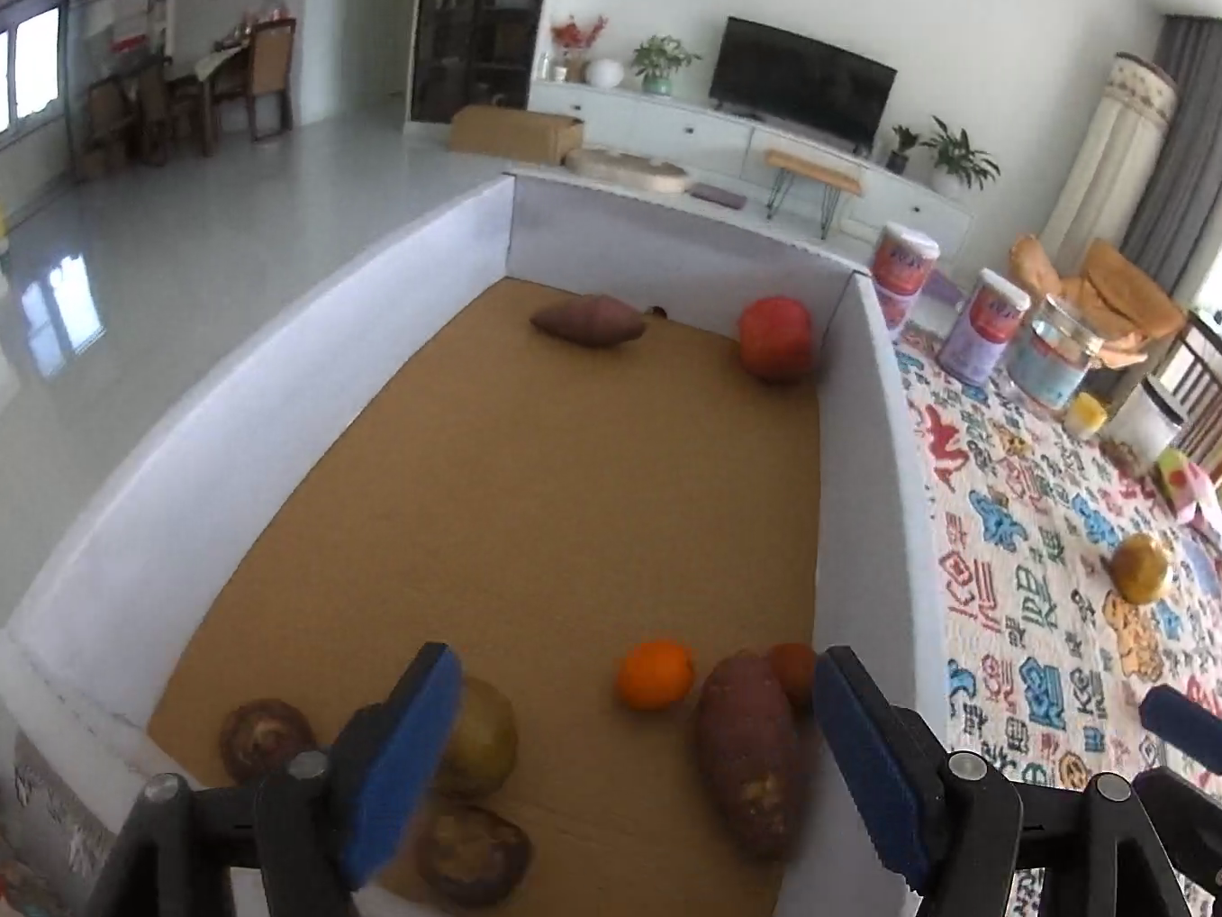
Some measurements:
How much jaw opening does the small orange located at 658,674 require?
Answer:
The small orange located at 658,674 is approximately 3.2 centimeters in width.
What's the depth to the small orange located at 658,674?
Answer:
The depth of the small orange located at 658,674 is 22.2 centimeters.
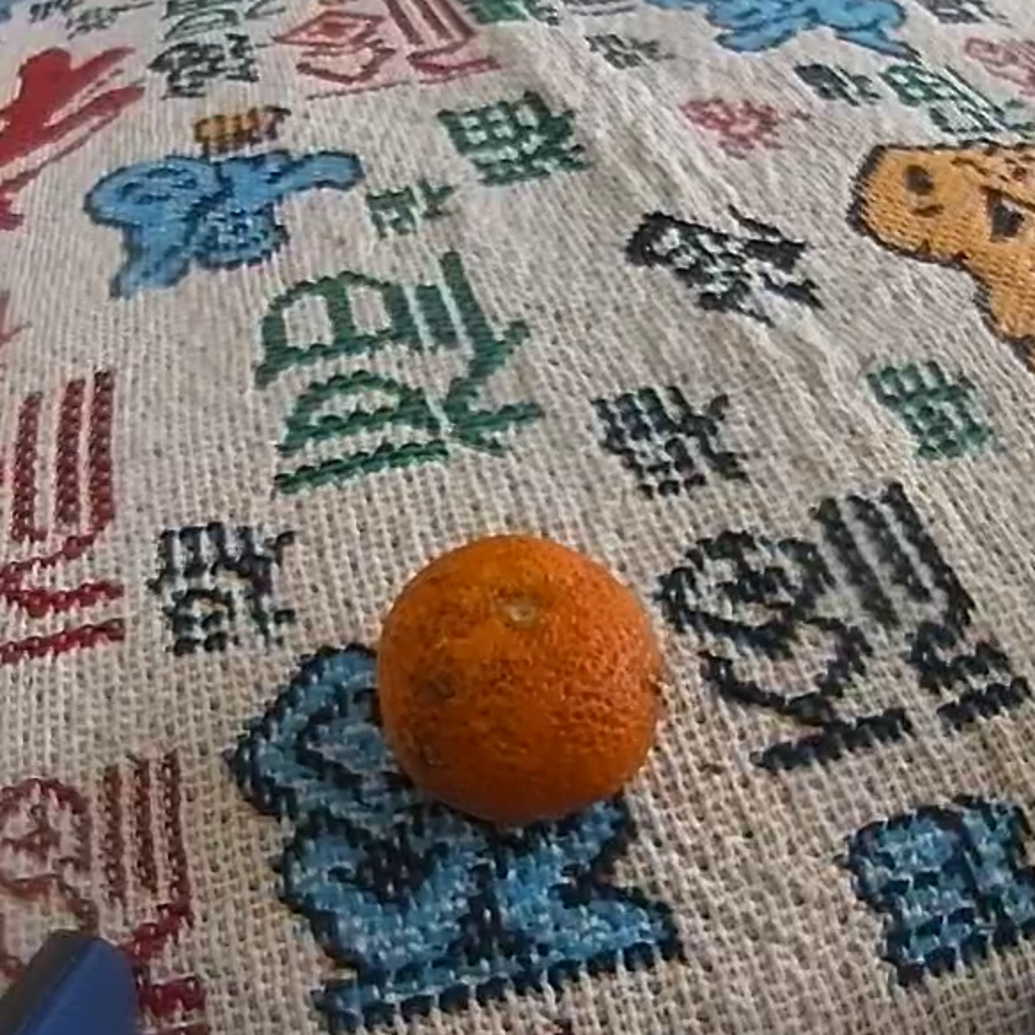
What's the depth to the small orange located at 516,658?
Answer:
The depth of the small orange located at 516,658 is 11.0 centimeters.
